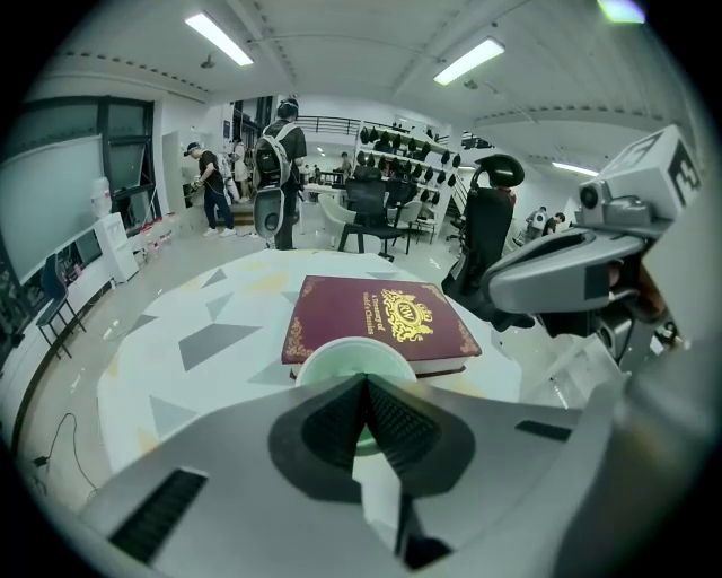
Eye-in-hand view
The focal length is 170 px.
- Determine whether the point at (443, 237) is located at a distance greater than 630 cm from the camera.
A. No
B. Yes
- A
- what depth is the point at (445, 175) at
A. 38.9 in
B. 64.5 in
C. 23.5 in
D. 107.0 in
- D
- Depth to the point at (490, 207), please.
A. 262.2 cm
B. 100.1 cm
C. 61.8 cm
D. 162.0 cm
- C
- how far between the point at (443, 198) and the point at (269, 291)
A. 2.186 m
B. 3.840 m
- B
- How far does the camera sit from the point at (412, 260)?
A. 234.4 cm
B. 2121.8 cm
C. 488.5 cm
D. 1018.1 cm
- A
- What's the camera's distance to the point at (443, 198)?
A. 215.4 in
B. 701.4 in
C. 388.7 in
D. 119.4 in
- D
